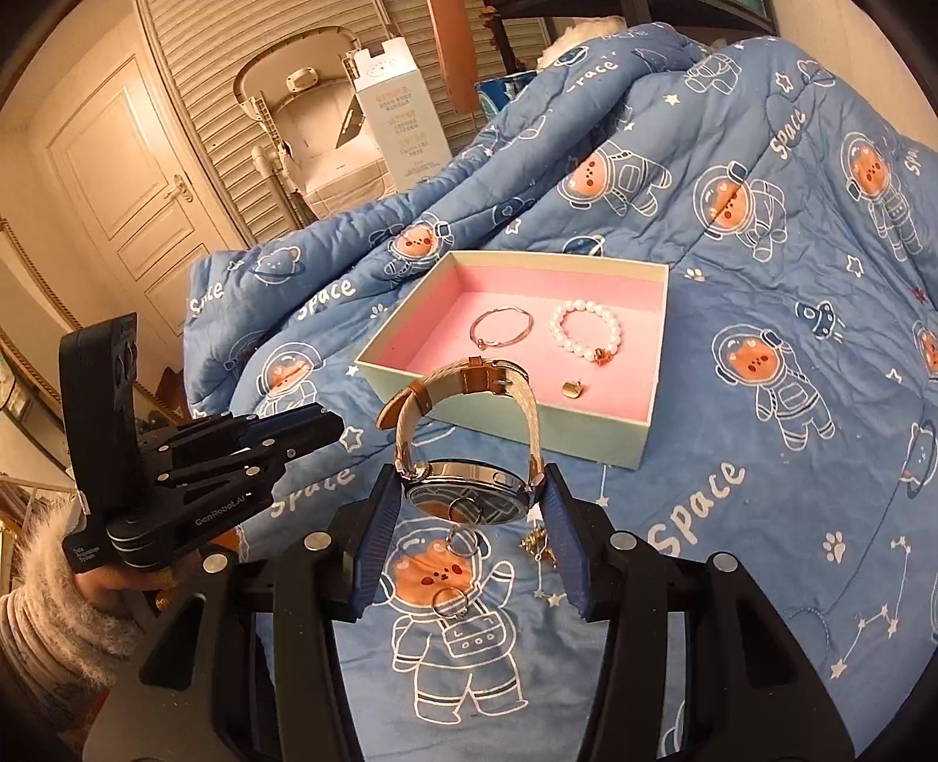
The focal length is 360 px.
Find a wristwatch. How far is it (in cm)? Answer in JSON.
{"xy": [457, 490], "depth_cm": 11.3}
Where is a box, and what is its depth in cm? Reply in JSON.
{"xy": [604, 427], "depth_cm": 17.6}
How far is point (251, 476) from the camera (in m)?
0.134
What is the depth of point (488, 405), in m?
0.212
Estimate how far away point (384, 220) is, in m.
0.374
